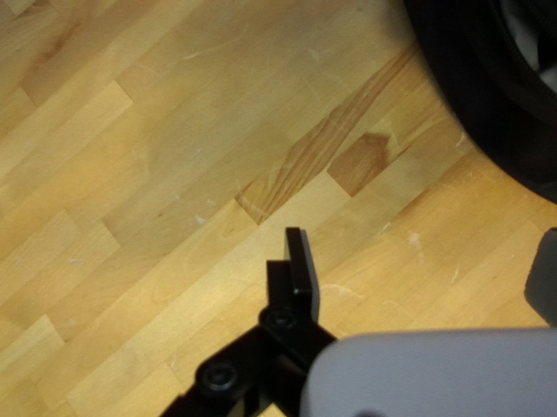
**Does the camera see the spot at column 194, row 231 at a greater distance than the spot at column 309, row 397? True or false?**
True

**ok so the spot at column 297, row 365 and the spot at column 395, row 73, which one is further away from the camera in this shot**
spot at column 395, row 73

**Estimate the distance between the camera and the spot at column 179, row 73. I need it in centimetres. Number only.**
31.4

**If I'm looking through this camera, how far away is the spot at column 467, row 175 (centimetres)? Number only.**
27.9

